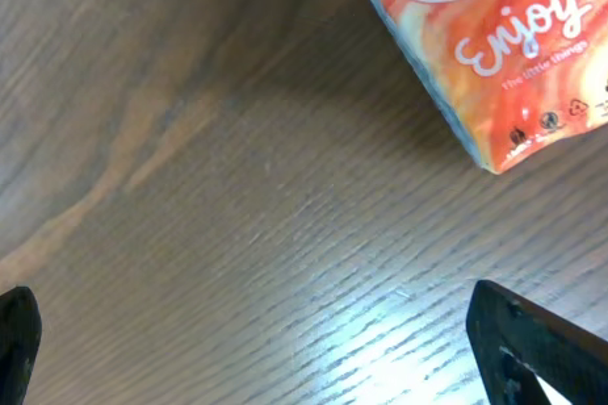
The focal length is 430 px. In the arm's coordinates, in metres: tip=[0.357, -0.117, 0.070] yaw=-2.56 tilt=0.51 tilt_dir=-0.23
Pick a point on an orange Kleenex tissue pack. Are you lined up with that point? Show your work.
Orange Kleenex tissue pack: at (521, 19)
Where the gripper would land: (320, 241)
Error right in the image ≈ 0.059 m
Error up in the image ≈ 0.072 m
Image right, in the arm's axes = (cos(yaw), sin(yaw)) = (cos(-2.56), sin(-2.56)) = (-0.836, -0.549)
Image up, in the arm's axes = (-sin(yaw), cos(yaw)) = (0.549, -0.836)
Move = error right × image right + error up × image up = 0.059 × (-0.836, -0.549) + 0.072 × (0.549, -0.836) = (-0.010, -0.093) m
New position = tip + move = (0.357, -0.117) + (-0.010, -0.093) = (0.347, -0.210) m
Length of the move = √((-0.010)² + (-0.093)²) = 0.094 m
Lined up (within 0.02 m)? 0.094 ≥ 0.02, so no
